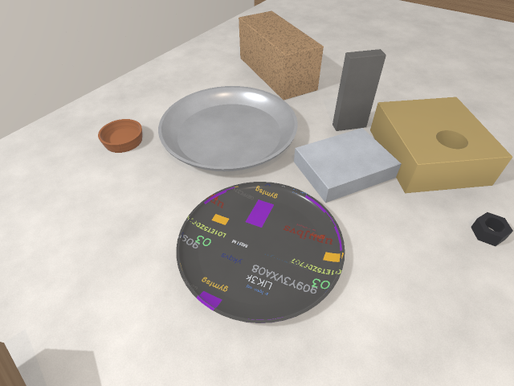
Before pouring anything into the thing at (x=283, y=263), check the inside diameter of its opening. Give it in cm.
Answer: 14.3 cm
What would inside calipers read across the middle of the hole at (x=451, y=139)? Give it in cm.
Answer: 3.1 cm
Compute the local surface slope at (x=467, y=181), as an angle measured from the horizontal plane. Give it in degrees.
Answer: 90 degrees
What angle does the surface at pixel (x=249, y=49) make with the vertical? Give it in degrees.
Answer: 0 degrees
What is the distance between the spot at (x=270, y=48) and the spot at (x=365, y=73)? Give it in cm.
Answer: 14.6 cm
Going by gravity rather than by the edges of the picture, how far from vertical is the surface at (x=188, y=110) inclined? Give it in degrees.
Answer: 53 degrees
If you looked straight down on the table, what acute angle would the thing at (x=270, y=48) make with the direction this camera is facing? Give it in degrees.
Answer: 26 degrees
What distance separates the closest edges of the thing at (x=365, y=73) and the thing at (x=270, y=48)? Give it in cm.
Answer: 7.9 cm
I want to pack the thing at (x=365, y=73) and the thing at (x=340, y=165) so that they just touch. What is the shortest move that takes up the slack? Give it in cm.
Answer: 2.5 cm
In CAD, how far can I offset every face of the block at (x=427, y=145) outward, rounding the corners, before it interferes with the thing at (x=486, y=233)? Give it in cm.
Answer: 4.4 cm
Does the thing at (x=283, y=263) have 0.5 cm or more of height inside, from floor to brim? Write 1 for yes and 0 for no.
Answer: 1
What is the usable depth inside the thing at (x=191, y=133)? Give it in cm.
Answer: 1.6 cm
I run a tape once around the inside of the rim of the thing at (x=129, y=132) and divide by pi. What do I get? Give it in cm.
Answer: 4.6 cm
